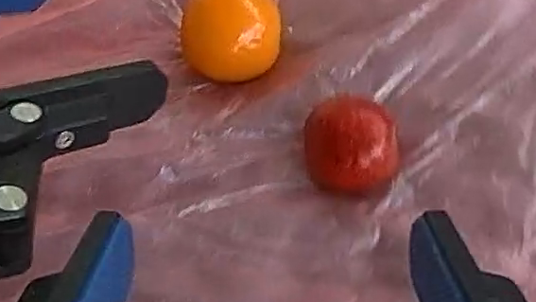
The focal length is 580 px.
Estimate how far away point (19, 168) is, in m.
0.12
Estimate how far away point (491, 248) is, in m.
0.17
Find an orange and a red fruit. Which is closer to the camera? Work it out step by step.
Orange: at (233, 27), depth ≈ 21.8 cm
Red fruit: at (348, 134), depth ≈ 18.6 cm
Compare the depths: 18.6 < 21.8
Closer to the camera: red fruit
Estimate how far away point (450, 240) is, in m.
0.10
